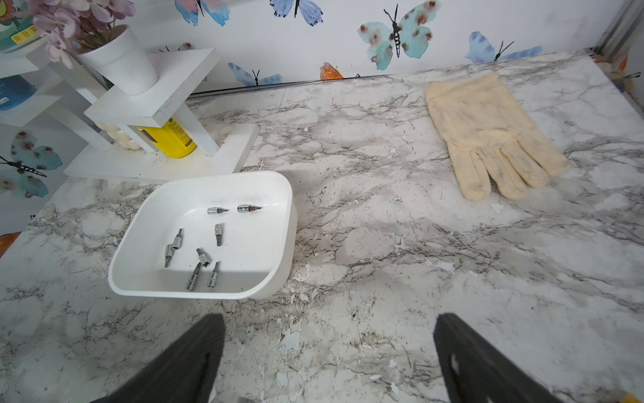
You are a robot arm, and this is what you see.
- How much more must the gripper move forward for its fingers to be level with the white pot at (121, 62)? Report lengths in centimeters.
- approx. 25.6 centimeters
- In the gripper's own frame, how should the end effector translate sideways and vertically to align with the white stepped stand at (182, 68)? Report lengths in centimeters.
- left: 20.8 centimeters, up: 10.1 centimeters
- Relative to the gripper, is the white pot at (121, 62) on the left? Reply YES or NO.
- YES
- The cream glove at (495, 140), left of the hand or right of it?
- right
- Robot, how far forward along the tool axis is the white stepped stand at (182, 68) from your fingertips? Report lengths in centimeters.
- approx. 30.7 centimeters
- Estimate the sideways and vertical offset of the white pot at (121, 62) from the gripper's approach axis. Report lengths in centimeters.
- left: 25.3 centimeters, up: 10.5 centimeters
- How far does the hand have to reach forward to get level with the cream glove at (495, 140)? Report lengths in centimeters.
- approx. 27.5 centimeters
